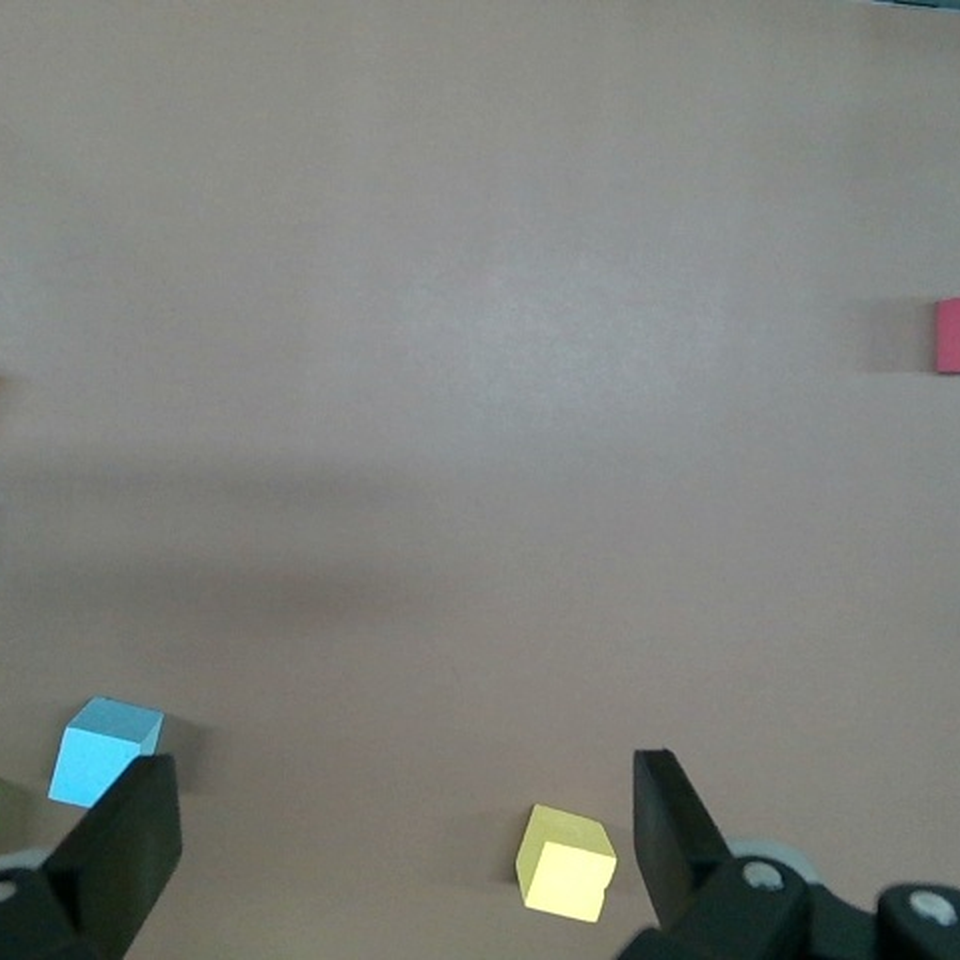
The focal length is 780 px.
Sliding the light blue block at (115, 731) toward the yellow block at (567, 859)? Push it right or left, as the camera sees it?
right

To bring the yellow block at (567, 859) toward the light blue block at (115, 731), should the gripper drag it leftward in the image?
yes

